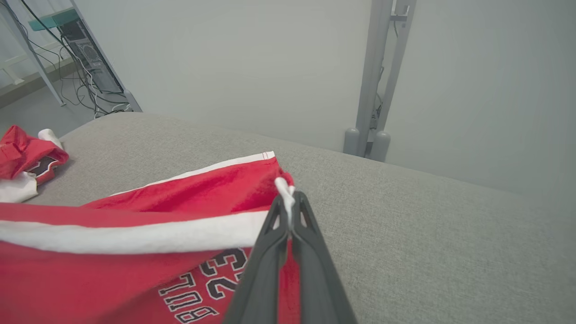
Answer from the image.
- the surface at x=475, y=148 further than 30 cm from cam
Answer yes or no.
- yes
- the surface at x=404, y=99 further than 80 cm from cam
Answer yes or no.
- no
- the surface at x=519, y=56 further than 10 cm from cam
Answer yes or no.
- yes
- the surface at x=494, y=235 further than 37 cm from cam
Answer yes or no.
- no
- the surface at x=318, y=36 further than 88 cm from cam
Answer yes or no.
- no
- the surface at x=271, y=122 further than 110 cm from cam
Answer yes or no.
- no
